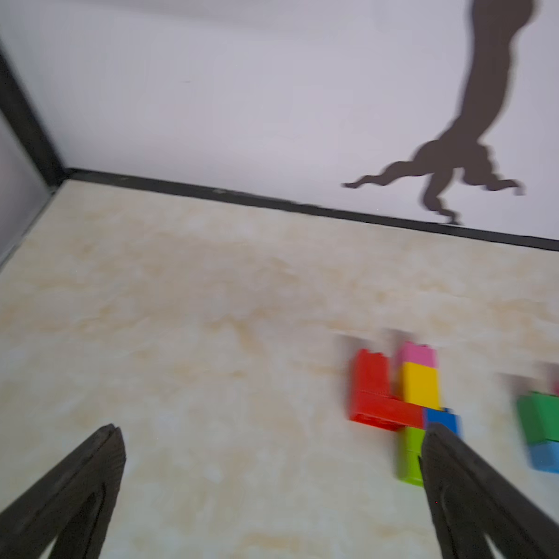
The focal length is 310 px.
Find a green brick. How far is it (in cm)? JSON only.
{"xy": [547, 416], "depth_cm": 30.2}
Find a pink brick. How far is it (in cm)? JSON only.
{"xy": [413, 354], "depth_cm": 32.2}
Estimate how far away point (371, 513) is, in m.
0.274
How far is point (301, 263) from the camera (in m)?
0.416
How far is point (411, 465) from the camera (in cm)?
27.0
